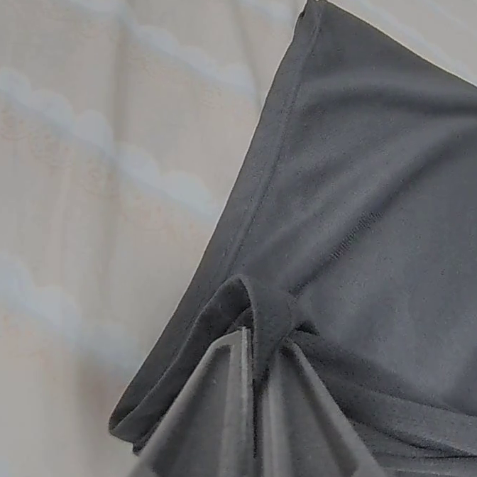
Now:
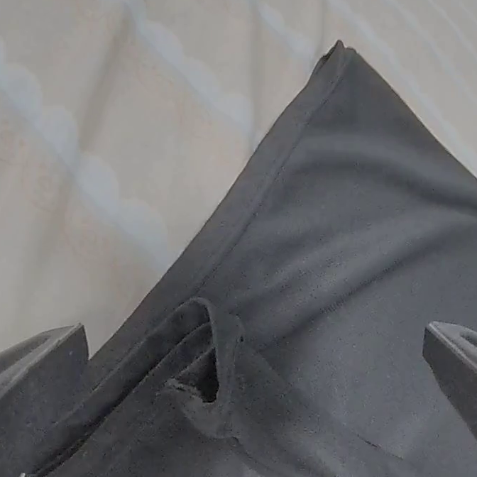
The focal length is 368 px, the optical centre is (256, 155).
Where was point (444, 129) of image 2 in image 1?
[430, 50]
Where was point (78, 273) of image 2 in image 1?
[143, 242]
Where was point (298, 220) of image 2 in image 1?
[317, 153]
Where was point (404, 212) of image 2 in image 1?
[411, 127]
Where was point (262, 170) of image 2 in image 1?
[274, 120]
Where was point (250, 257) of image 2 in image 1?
[285, 193]
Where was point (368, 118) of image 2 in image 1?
[355, 55]
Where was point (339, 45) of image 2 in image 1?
out of view
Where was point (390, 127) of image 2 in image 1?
[378, 58]
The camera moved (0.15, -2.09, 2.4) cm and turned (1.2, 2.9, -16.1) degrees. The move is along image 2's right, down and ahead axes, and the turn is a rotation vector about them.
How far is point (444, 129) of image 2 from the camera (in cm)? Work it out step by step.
Same point in image 1: (430, 50)
Lens distortion: too large to triangulate
Depth by eye ≈ 28.1 cm
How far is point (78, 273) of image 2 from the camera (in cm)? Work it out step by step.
Same point in image 1: (143, 242)
Lens distortion: too large to triangulate
Depth by eye ≈ 13.2 cm
